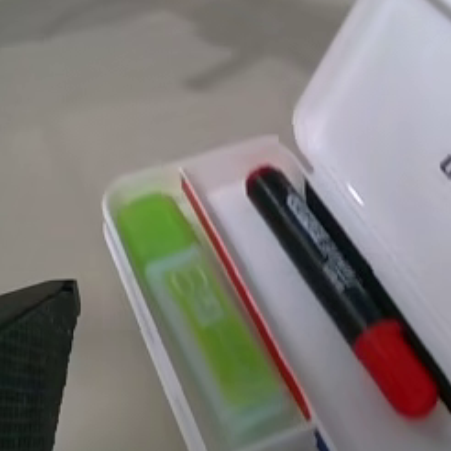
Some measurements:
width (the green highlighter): 2.7cm
